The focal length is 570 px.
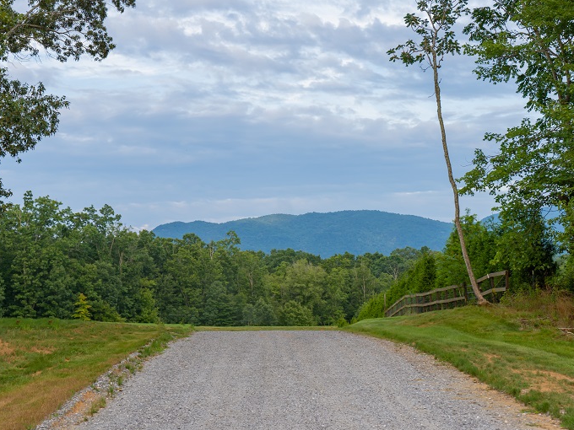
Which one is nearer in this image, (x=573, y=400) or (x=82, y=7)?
(x=573, y=400)

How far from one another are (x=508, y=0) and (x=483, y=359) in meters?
20.2

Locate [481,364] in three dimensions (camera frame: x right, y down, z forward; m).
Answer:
(4.67, 3.60, 13.93)

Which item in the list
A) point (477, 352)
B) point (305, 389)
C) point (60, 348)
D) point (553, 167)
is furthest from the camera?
point (553, 167)

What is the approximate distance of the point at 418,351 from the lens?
57.9ft

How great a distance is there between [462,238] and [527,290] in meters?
3.56

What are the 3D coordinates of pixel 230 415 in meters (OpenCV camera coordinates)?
(-0.99, 3.47, 9.95)

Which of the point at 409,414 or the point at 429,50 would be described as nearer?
the point at 409,414

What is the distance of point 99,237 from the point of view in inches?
3054

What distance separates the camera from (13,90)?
23483 mm

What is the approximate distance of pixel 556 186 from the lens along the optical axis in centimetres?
2325

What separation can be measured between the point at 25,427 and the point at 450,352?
1114 centimetres

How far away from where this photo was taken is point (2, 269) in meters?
64.9

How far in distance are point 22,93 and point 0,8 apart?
6.23 metres

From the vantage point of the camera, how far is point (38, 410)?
33.2ft

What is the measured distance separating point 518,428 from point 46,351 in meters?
15.4

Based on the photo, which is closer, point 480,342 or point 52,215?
point 480,342

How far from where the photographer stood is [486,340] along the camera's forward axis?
18.9 meters

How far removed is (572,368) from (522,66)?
658 inches

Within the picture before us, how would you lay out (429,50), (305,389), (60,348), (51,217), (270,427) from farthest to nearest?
(51,217)
(429,50)
(60,348)
(305,389)
(270,427)

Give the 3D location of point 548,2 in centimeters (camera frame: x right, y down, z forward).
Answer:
(1004, -820, 2209)

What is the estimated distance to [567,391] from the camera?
10.9 metres

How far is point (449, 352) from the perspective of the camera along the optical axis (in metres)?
15.9
